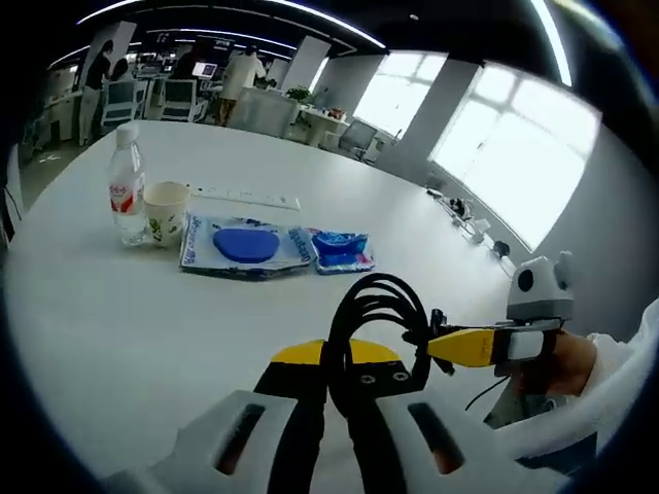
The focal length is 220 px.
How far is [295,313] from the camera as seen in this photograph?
284 millimetres

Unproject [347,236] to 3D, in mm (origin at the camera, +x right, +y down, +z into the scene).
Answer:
(24, -19, 472)

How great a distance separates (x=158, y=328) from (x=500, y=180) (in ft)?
8.559

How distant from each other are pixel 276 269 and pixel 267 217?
14.9 centimetres

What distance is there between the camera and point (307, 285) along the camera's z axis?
1.091 feet

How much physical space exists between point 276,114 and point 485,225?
1.686 meters

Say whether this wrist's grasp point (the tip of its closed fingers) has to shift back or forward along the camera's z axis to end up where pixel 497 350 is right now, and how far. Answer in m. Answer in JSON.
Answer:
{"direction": "back", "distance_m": 0.024}

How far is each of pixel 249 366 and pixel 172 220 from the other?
0.214m

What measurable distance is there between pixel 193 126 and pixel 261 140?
322 millimetres

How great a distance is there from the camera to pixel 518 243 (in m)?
1.540

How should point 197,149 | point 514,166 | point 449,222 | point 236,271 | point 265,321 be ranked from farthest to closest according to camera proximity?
1. point 514,166
2. point 449,222
3. point 197,149
4. point 236,271
5. point 265,321

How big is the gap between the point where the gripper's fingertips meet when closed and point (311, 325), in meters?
0.169

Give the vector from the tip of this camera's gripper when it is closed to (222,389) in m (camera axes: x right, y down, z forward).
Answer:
(-0.115, 0.099, 0.041)

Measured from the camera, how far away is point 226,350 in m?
0.201

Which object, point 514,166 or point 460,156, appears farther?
point 460,156

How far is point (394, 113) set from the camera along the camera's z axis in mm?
3075

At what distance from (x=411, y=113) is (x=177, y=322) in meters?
3.613

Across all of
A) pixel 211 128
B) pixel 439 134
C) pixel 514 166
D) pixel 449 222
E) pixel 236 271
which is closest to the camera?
pixel 236 271

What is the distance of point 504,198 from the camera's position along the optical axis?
1.717m

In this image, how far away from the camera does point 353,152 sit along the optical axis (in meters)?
2.703

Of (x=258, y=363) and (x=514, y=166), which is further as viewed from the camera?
(x=514, y=166)

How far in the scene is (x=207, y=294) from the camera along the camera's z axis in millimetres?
241

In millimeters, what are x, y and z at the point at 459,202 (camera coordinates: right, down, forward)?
(930, -322, 1431)

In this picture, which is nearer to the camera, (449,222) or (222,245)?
(222,245)

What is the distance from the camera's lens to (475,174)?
2001 millimetres

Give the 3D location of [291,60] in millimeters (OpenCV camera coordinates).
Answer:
(-1127, -4665, 3921)

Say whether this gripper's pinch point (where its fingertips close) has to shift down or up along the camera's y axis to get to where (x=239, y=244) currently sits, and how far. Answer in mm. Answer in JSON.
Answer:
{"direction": "up", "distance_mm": 51}
